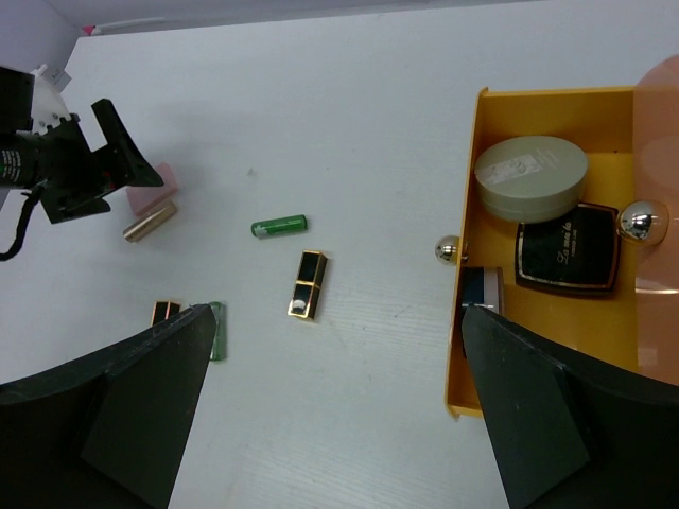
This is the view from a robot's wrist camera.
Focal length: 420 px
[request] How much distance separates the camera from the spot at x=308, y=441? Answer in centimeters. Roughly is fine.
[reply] Its depth is about 42 cm.
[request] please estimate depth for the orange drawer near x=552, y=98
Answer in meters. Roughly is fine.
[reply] Roughly 0.28 m from the viewpoint.
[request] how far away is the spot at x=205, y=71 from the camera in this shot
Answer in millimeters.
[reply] Close to 646 mm.
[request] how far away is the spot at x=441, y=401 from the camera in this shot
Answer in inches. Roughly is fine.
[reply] About 16 in from the camera.
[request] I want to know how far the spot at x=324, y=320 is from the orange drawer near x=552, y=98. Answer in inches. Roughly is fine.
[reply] The distance is about 12 in.
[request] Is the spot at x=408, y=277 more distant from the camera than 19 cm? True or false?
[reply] True
